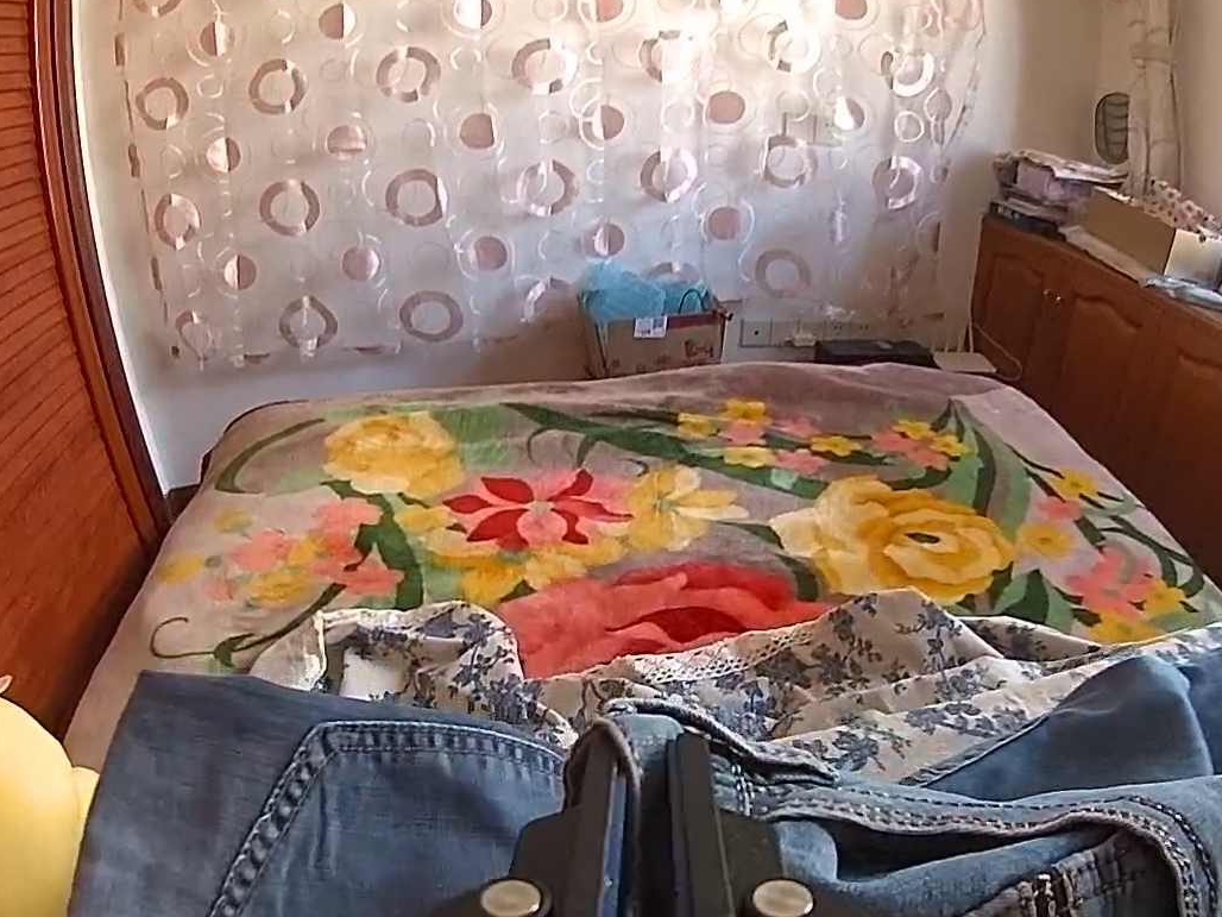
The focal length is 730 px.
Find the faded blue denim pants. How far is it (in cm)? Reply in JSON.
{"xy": [306, 823], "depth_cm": 18.5}
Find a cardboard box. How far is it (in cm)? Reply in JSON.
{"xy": [656, 330], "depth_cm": 164.8}
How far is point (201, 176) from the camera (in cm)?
133.8
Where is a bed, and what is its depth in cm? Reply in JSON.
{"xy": [1054, 472], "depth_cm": 104.6}
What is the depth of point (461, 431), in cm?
106.4
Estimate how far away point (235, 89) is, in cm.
123.6
